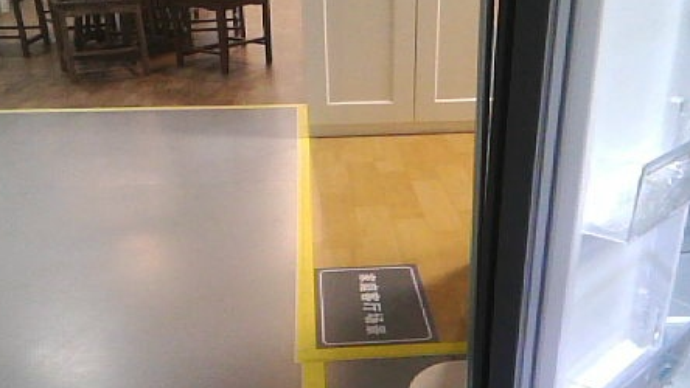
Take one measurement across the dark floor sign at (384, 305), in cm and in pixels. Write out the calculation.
Physical span ≈ 28.8 cm
Edges: (318, 308), (425, 304)
Apparent span = √((425 - 318)² + (308 - 304)²) = 107 px
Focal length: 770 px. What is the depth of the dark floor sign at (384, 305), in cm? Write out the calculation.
Depth = focal length · physical span / apparent span = 770 · 28.8 / 107 = 207.3 cm
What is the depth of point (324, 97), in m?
3.53
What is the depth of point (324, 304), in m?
2.08
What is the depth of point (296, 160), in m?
3.20
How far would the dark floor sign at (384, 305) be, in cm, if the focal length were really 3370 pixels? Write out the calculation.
Depth = focal length · physical span / apparent span = 3370 · 28.8 / 107 = 907.1 cm
